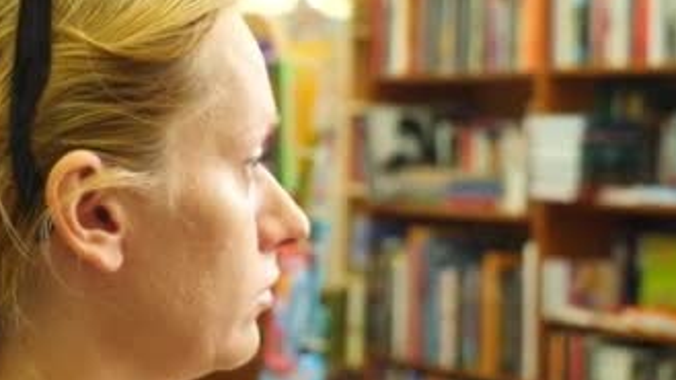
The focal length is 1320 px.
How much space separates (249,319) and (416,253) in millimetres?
3677

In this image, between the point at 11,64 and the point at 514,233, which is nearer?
the point at 11,64

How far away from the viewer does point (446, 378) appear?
447 centimetres

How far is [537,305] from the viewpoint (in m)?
4.11

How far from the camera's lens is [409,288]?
4.54 m

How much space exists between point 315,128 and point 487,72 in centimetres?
188

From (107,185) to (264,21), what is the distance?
59.7 inches

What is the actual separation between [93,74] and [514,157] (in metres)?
3.47

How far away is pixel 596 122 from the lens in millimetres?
3901

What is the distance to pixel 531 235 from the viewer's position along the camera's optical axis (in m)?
4.20

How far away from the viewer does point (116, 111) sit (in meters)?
0.81

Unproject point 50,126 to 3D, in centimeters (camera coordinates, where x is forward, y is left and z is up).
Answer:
(79, 18, 4)

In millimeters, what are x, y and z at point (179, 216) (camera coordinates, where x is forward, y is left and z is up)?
(826, 100, -17)

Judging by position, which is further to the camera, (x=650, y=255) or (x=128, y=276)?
(x=650, y=255)

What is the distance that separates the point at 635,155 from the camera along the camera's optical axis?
3.86m

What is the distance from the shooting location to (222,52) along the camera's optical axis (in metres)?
0.86

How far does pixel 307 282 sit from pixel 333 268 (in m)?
2.69

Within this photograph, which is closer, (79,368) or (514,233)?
(79,368)

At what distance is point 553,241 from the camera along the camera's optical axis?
410 cm

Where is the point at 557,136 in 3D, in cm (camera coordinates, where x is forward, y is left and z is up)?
(400, -66, 16)

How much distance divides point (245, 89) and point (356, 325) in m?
3.94
